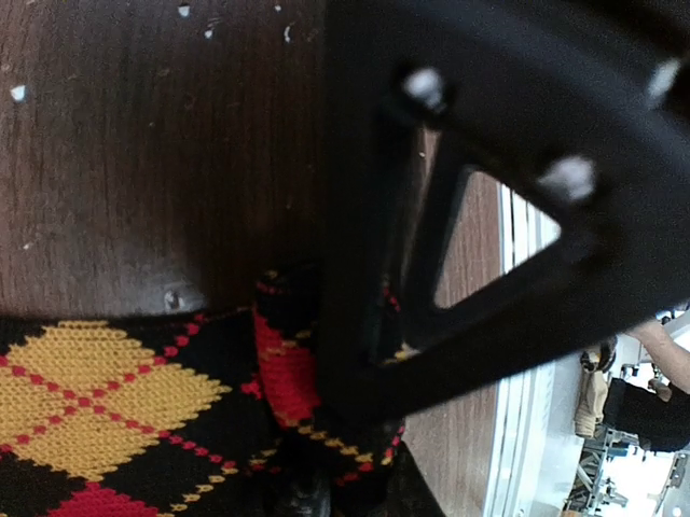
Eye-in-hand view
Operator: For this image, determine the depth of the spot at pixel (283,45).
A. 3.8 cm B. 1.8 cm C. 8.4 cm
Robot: C
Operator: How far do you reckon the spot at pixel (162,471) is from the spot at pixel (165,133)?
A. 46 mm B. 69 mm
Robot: B
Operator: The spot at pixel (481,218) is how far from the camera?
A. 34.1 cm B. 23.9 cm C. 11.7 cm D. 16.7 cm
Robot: D
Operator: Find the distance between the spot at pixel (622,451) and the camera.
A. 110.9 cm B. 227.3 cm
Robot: B
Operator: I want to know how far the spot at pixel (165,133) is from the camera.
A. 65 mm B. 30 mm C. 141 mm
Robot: A
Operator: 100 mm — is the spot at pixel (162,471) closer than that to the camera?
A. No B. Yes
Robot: B
